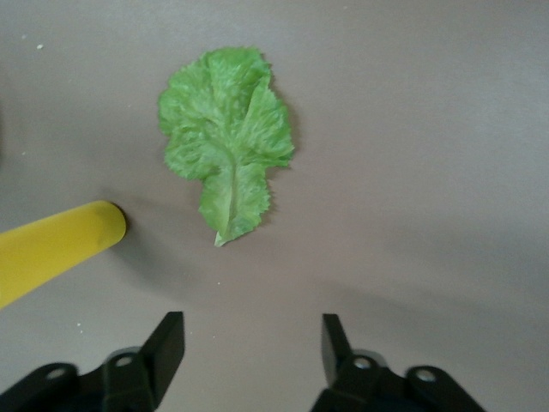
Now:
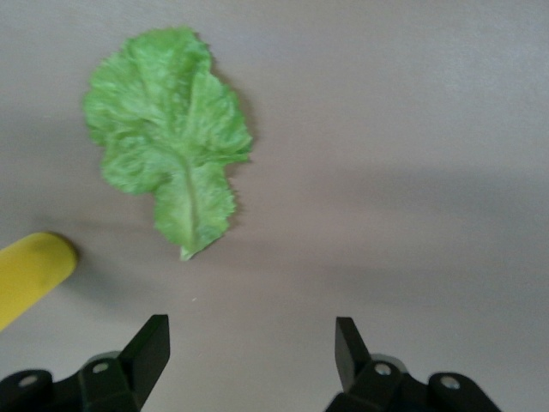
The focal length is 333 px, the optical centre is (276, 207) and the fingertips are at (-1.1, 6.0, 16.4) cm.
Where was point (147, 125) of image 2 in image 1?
[208, 124]
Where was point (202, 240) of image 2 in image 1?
[235, 231]
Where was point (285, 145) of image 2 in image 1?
[322, 158]
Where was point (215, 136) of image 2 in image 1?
[263, 141]
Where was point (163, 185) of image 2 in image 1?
[212, 176]
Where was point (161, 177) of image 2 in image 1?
[212, 169]
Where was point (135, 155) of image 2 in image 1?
[194, 147]
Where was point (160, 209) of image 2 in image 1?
[206, 195]
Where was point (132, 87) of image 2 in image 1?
[202, 91]
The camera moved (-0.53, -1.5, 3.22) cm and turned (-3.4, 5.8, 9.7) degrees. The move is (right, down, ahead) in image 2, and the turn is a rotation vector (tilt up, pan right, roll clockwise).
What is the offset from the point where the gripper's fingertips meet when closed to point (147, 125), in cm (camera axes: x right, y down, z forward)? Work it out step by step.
In image 1: (208, 124)
Lens distortion: small
Corrected for the turn = (208, 124) rotated by (3.4, -5.8, -9.7) degrees = (155, 116)
Shift in y = 116 - 125 = -9 px, too small to triangulate
Depth by eye ≈ 24.7 cm
Right of the camera = (x - centre x) · depth / focal length = (147 - 276) · 24.7 / 333 = -9.6 cm
Down from the camera = (y - centre y) · depth / focal length = (125 - 207) · 24.7 / 333 = -6.1 cm
From the fingertips = (right, down, depth) - fingertips = (-9.6, -6.1, 24.7) - (-1.1, 6.0, 16.4) = (-8.5, -12.1, 8.3) cm
If I closed now, would that point be between the fingertips? no
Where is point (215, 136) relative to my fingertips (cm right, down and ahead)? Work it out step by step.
In image 1: (263, 141)
Lens distortion: small
Corrected for the turn = (263, 141) rotated by (3.4, -5.8, -9.7) degrees = (216, 126)
Shift in y = 126 - 136 = -10 px
Pixels from centre = 126 - 207 = -81 px
Depth = (focal length · move down - pixels from centre · move ahead) / shift = (333 · (-1.5) - (-81) · 3.22) / (-10) = (-499.5 - (-260.82)) / (-10) = -238.68 / (-10) = 23.9 cm
Right of the camera = (x - centre x) · depth / focal length = (215 - 276) · 23.9 / 333 = -4.4 cm
Down from the camera = (y - centre y) · depth / focal length = (136 - 207) · 23.9 / 333 = -5.1 cm
From the fingertips = (right, down, depth) - fingertips = (-4.4, -5.1, 23.9) - (-1.1, 6.0, 16.4) = (-3.3, -11.1, 7.5) cm
If I closed now, would that point be between the fingertips? no
